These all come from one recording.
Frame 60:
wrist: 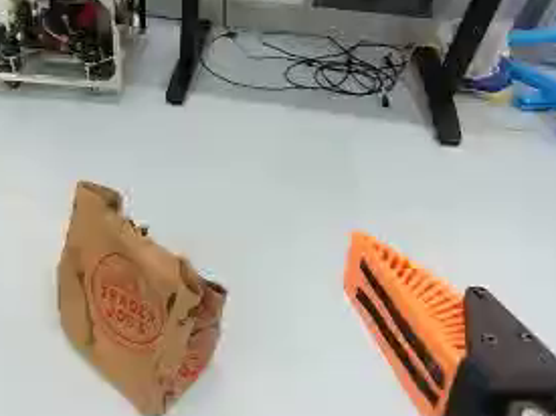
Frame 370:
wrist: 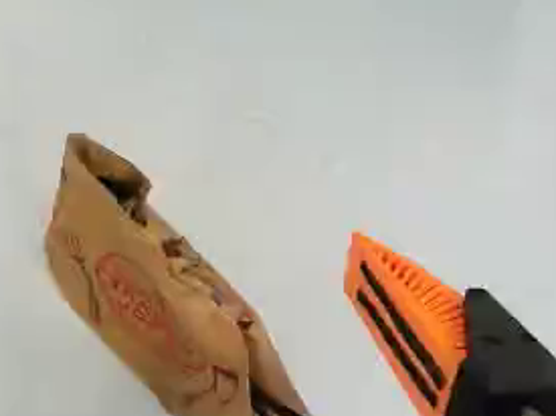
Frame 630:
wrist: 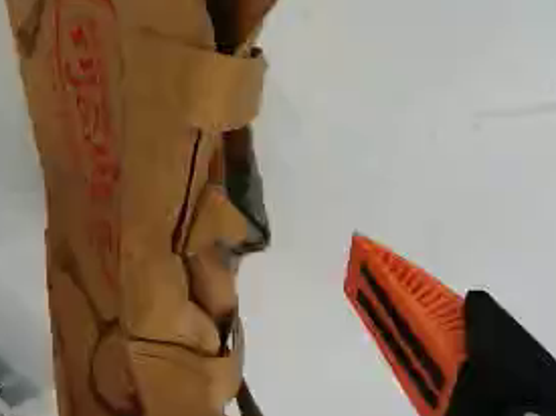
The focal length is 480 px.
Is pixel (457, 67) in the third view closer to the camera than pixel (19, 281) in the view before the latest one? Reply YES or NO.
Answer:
YES
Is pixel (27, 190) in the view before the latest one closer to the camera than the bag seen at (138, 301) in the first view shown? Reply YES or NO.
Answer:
YES
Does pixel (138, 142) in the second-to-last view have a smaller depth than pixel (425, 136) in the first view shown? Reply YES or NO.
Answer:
YES
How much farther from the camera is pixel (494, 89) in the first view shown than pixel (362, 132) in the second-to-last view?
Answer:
91 cm
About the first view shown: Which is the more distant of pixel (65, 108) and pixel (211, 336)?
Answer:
Pixel (65, 108)
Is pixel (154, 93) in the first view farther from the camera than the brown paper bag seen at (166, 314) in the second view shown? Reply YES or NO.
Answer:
YES
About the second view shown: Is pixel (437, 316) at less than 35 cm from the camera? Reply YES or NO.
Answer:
YES
